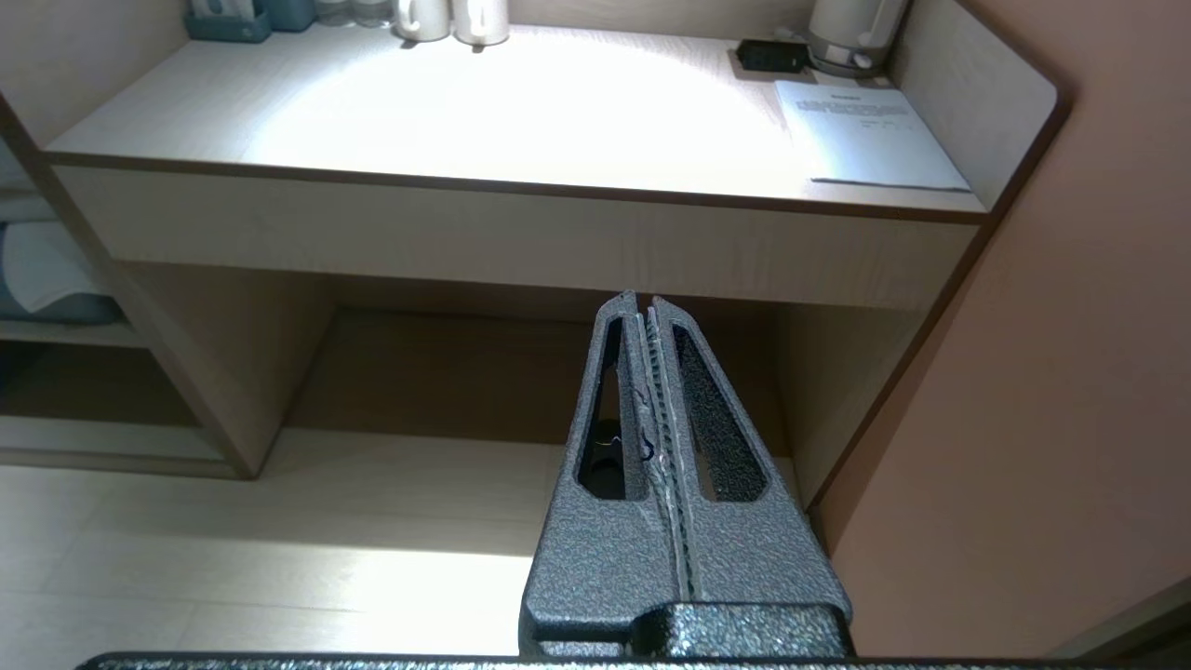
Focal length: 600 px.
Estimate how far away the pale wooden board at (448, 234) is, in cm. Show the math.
Real size ~ 112.1 cm
Endpoints: (83, 211), (953, 267)
Size in pixels = sqrt((953 - 83)**2 + (267 - 211)**2) = 872 px
Depth = focal length * real size / size in pixels = 600 * 112.1 / 872 = 77.1 cm
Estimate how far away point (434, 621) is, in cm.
108.5
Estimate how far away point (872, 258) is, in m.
0.759
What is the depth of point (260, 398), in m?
1.246
